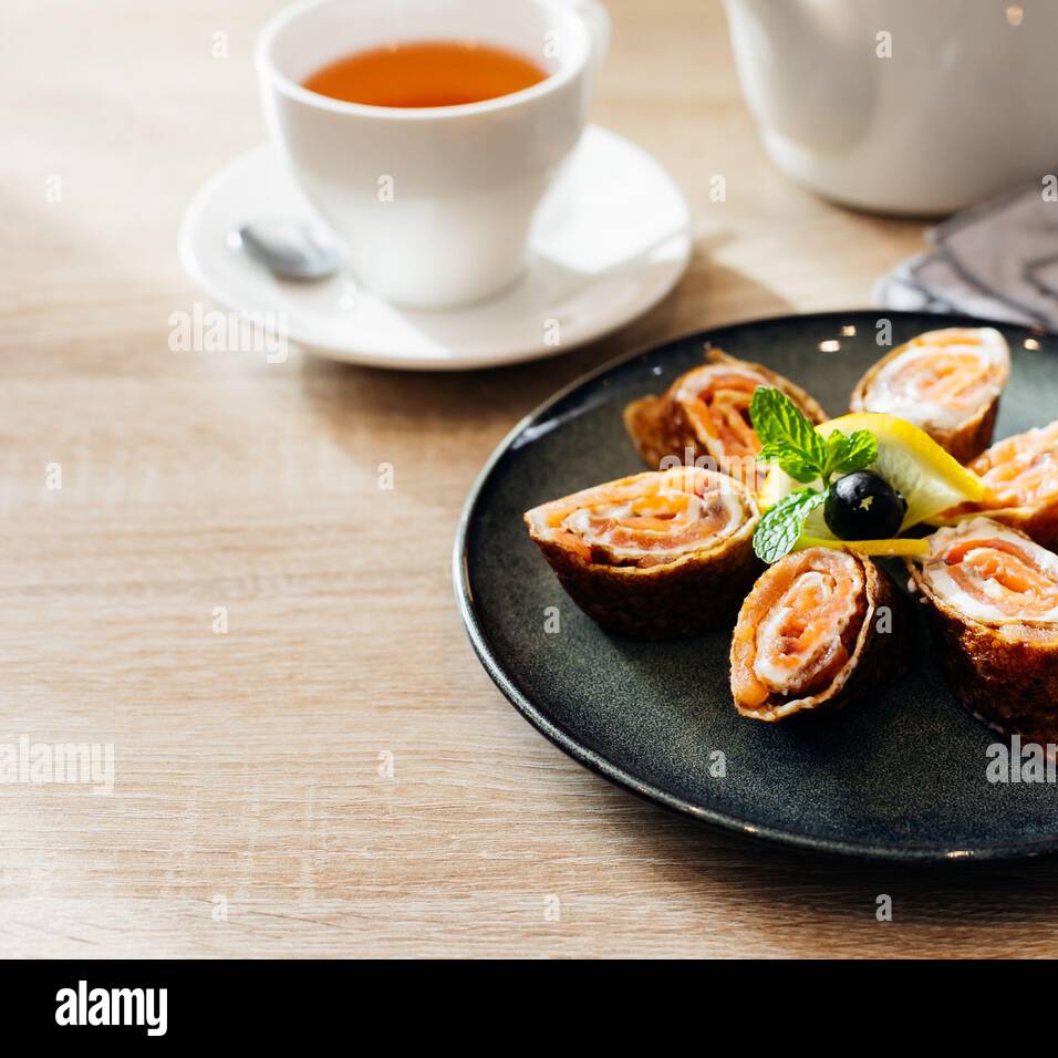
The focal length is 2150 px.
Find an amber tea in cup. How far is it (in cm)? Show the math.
Location: (425, 75)
Opposite edges: (307, 78), (542, 70)
Apparent size = √((542 − 307)² + (78 − 70)²) = 235 px
Actual size ≈ 7.9 cm
Depth = focal length × actual size / apparent size = 2150 × 7.9 / 235 = 72.3 cm
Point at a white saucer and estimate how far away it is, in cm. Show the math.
Location: (560, 281)
Opposite edges: (193, 277), (685, 255)
Apparent size = √((685 − 193)² + (277 − 255)²) = 492 px
Actual size ≈ 16.6 cm
Depth = focal length × actual size / apparent size = 2150 × 16.6 / 492 = 72.5 cm
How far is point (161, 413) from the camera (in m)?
0.695
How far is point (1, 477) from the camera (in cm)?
66.5
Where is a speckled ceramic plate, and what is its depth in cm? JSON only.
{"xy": [915, 722], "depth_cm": 55.9}
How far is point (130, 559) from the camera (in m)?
0.635
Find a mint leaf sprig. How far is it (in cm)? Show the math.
Location: (800, 465)
Opposite edges: (781, 558), (804, 413)
Apparent size = √((804 − 781)² + (558 − 413)²) = 147 px
Actual size ≈ 4.0 cm
Depth = focal length × actual size / apparent size = 2150 × 4.0 / 147 = 58.5 cm
